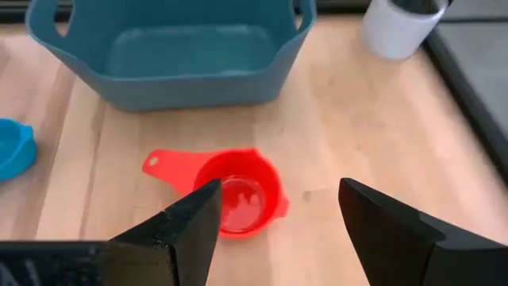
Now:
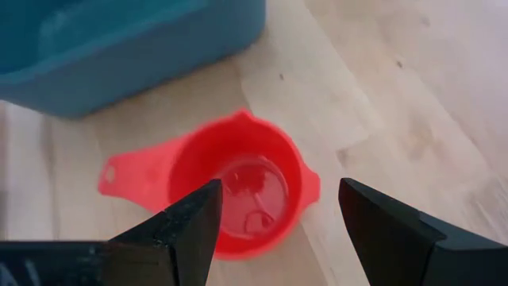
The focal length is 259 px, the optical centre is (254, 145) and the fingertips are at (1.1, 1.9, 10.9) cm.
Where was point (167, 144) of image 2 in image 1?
[200, 154]
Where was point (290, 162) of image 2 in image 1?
[274, 188]
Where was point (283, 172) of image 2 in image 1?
[266, 194]
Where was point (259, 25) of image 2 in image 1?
[275, 93]
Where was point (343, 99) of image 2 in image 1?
[317, 158]
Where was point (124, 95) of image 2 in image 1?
[166, 108]
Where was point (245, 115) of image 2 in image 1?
[254, 152]
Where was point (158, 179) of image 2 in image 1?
[189, 174]
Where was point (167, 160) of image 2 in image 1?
[196, 164]
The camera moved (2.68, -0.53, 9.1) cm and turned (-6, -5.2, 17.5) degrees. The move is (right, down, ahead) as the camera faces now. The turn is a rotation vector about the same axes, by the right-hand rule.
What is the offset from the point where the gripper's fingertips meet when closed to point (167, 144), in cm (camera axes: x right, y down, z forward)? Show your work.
Same point in image 1: (200, 154)
Lens distortion: small
Corrected for the turn = (200, 154) rotated by (6, 5.2, -17.5) degrees = (225, 139)
Parallax in x = 225 − 167 = 58 px
Pixels from centre = 225 − 254 = -29 px
Depth = (focal length × move right − pixels from centre × move ahead) / parallax = (259 × 2.68 − (-29) × 9.1) / 58 = (694.12 − (-263.9)) / 58 = 958.02 / 58 = 16.5 cm
Right of the camera = (x − centre x) × depth / focal length = (167 − 254) × 16.5 / 259 = -5.5 cm
Down from the camera = (y − centre y) × depth / focal length = (144 − 145) × 16.5 / 259 = -0.1 cm
From the fingertips = (right, down, depth) − fingertips = (-5.5, -0.1, 16.5) − (1.1, 1.9, 10.9) = (-6.6, -2.0, 5.6) cm
Between the fingers? no
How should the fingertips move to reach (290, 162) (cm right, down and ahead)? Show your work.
Same point in image 1: (274, 188)
Lens distortion: small
Corrected for the turn = (274, 188) rotated by (6, 5.2, -17.5) degrees = (305, 150)
Parallax in x = 305 − 290 = 15 px
Pixels from centre = 305 − 254 = 51 px
Depth = (focal length × move right − pixels from centre × move ahead) / parallax = (259 × 2.68 − 51 × 9.1) / 15 = (694.12 − 464.1) / 15 = 230.02 / 15 = 15.3 cm
Right of the camera = (x − centre x) × depth / focal length = (290 − 254) × 15.3 / 259 = 2.1 cm
Down from the camera = (y − centre y) × depth / focal length = (162 − 145) × 15.3 / 259 = 1.0 cm
From the fingertips = (right, down, depth) − fingertips = (2.1, 1.0, 15.3) − (1.1, 1.9, 10.9) = (1.0, -0.9, 4.4) cm
Between the fingers? no
